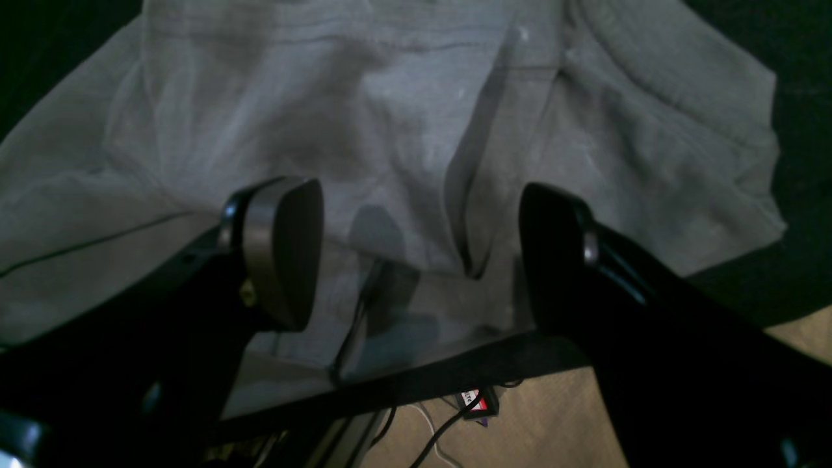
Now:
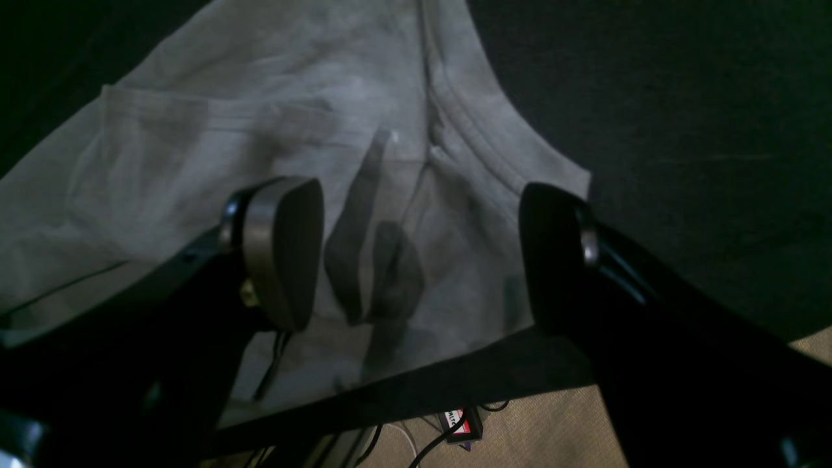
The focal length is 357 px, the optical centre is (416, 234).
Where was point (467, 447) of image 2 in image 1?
[483, 423]
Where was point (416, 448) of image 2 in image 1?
[433, 426]
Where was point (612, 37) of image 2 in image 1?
out of view
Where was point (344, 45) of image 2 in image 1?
out of view
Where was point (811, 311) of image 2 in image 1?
out of view
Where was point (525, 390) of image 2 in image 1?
[542, 369]
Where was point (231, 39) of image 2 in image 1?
out of view
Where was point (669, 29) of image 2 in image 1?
out of view
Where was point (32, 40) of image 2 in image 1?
out of view
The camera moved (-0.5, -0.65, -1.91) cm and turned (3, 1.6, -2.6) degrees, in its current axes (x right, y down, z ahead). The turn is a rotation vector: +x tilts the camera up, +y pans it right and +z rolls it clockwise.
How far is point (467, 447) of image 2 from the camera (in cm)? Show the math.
Same point in image 1: (483, 423)
Lens distortion: small
Corrected for the turn = (483, 423) rotated by (-3, -1.6, 2.6) degrees = (465, 449)
Shift in x = 465 - 467 = -2 px, too small to triangulate
Estimated depth ~ 95.8 cm
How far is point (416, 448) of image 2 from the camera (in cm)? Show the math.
Same point in image 1: (433, 426)
Lens distortion: small
Corrected for the turn = (433, 426) rotated by (-3, -1.6, 2.6) degrees = (414, 451)
Shift in y = 451 - 448 = 3 px, too small to triangulate
Estimated depth ~ 99.8 cm
